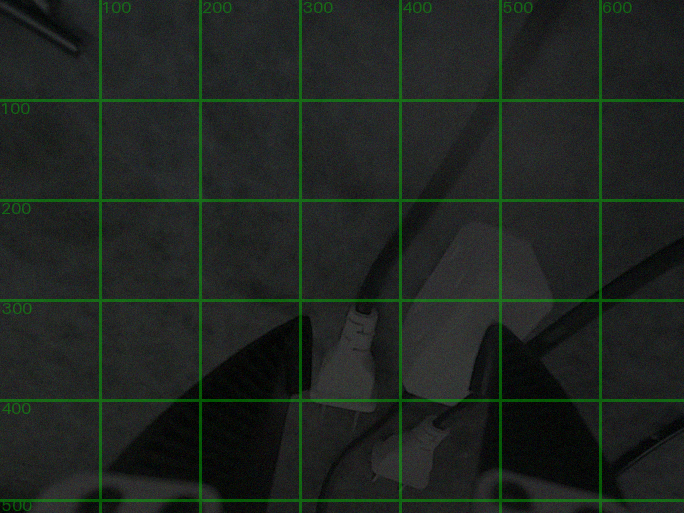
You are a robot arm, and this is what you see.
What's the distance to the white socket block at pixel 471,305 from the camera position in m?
0.120m
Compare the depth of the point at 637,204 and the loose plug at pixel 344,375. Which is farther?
the loose plug at pixel 344,375
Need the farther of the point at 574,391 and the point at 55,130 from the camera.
the point at 574,391
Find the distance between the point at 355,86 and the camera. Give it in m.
0.117m
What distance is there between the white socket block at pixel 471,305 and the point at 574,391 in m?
0.078m
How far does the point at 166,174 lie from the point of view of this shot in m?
0.135m
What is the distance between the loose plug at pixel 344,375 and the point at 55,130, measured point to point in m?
0.112m
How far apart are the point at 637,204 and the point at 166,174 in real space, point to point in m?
0.128m
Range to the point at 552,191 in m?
0.128m
